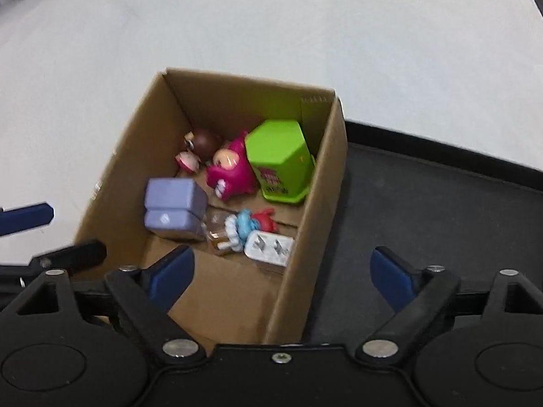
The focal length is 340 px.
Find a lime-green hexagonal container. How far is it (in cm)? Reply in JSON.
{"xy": [277, 151], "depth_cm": 26.2}
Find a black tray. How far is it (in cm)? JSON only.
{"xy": [474, 214], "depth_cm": 27.7}
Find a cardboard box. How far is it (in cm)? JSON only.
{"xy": [237, 301], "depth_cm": 26.5}
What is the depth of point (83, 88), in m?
0.449
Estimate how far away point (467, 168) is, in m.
0.292
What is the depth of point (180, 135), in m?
0.317
